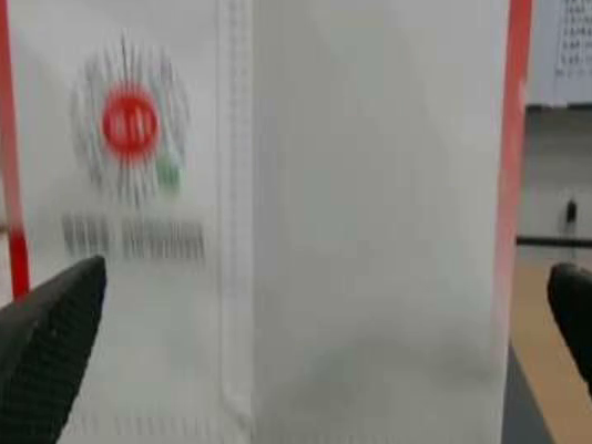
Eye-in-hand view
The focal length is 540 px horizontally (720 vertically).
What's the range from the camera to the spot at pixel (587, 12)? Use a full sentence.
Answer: From the viewpoint of this photo, the spot at pixel (587, 12) is 231.9 centimeters away.
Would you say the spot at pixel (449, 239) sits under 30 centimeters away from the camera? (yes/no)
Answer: Yes
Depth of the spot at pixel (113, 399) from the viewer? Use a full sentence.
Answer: Judging by eye, the spot at pixel (113, 399) is 21.7 centimeters from the camera.
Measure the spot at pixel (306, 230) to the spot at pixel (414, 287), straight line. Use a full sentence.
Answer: distance from the spot at pixel (306, 230) to the spot at pixel (414, 287) is roughly 4.1 centimeters
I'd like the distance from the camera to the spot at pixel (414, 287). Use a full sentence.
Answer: The estimated depth of the spot at pixel (414, 287) from the camera is 19.1 centimeters.
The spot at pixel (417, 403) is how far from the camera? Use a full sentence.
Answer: The depth of the spot at pixel (417, 403) is 19.8 centimeters.
